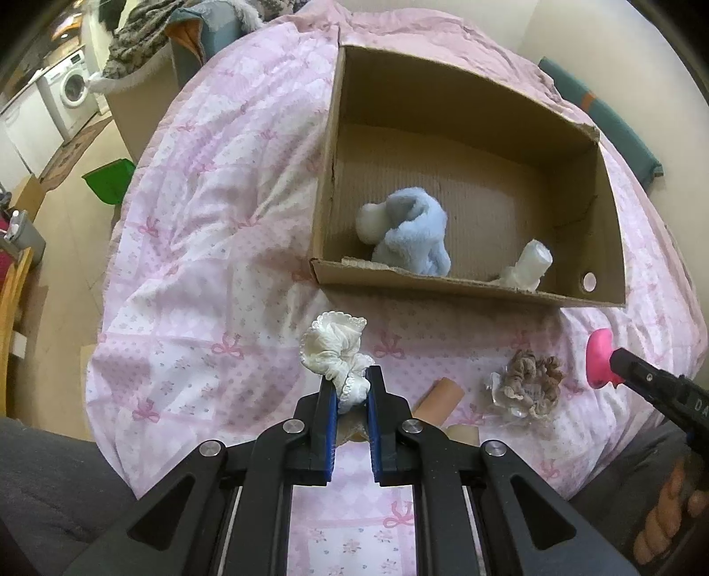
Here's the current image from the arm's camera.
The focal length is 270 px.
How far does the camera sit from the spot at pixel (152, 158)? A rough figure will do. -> I'd estimate 22 centimeters.
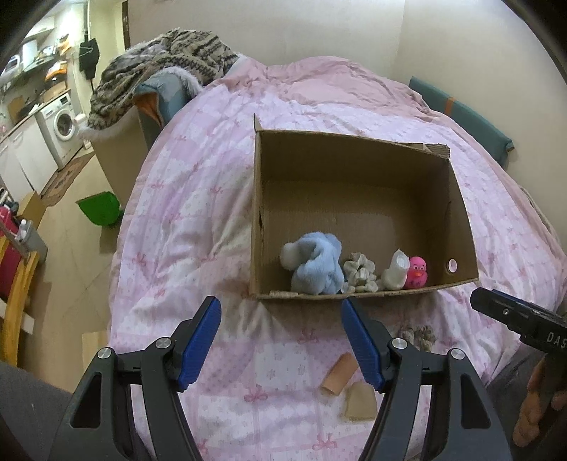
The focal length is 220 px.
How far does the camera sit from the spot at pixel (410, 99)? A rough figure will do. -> I'd estimate 97 centimeters.
